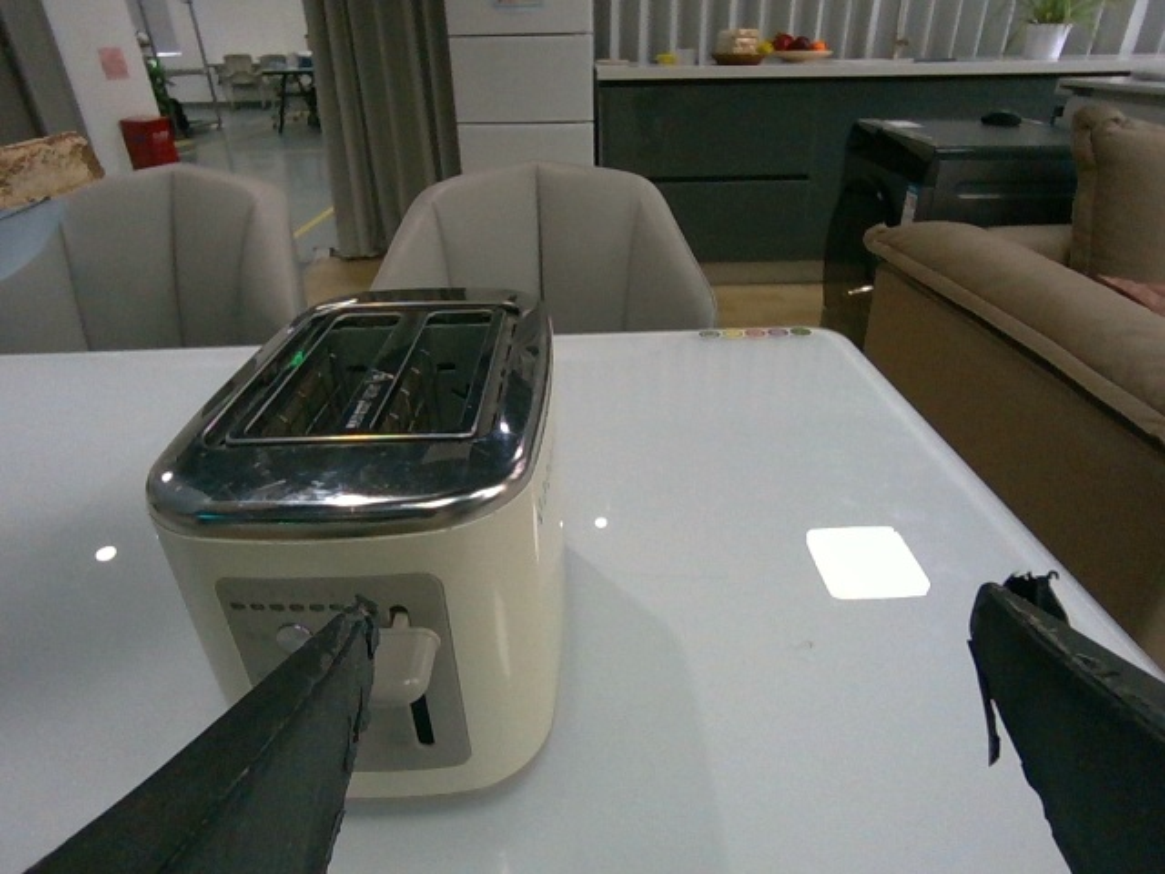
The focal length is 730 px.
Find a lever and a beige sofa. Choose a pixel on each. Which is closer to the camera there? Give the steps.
Lever: at (410, 656), depth: about 25.6 cm
Beige sofa: at (1020, 310), depth: about 118.0 cm
Comparison: 25.6 < 118.0
Closer to the camera: lever
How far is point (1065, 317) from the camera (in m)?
1.10
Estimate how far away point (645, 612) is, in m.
0.47
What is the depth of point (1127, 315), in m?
1.05
